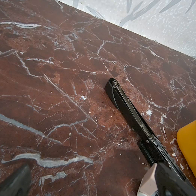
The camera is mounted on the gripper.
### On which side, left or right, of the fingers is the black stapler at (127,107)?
Right

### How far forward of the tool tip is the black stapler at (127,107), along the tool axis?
Around 164 millimeters

